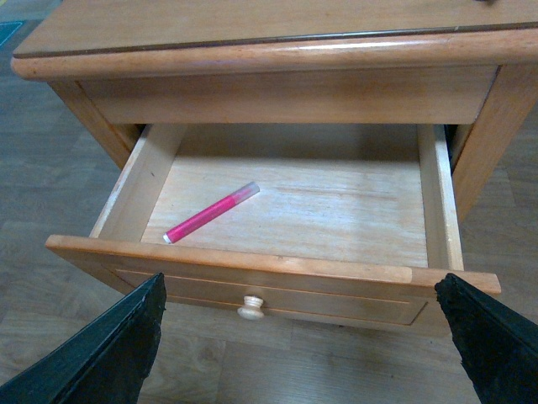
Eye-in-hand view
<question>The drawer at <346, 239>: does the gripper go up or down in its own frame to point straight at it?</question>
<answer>down</answer>
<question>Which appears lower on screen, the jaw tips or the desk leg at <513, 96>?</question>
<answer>the jaw tips</answer>
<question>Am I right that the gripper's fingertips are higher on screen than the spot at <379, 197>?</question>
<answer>no</answer>
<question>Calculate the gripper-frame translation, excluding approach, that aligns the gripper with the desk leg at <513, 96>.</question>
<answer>right 7.1 inches, up 0.6 inches</answer>
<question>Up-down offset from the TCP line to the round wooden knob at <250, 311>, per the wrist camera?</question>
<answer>down 6.4 inches</answer>
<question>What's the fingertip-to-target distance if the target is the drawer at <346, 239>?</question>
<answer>11.1 inches</answer>
